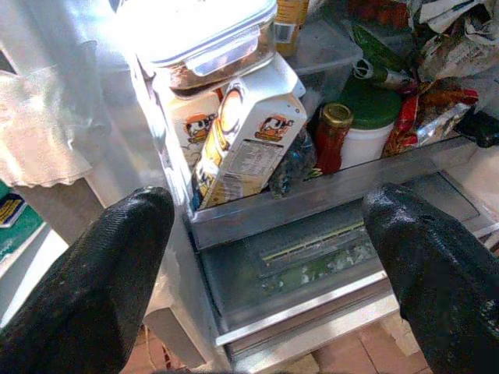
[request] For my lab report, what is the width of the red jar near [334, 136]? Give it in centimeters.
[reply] Side to side, the width of the red jar near [334, 136] is about 3.8cm.
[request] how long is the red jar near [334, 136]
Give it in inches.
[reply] From one end to the other, the red jar near [334, 136] is roughly 3.6in.
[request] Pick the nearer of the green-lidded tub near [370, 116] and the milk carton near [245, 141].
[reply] Of the green-lidded tub near [370, 116] and the milk carton near [245, 141], the camera is closer to the milk carton.
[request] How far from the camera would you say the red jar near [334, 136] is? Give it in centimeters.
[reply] Looking through the camera, the red jar near [334, 136] is about 39.2cm away.
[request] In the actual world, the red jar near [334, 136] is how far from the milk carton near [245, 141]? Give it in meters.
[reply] In the real scene, the red jar near [334, 136] and the milk carton near [245, 141] are separated by 0.124m, point to point.
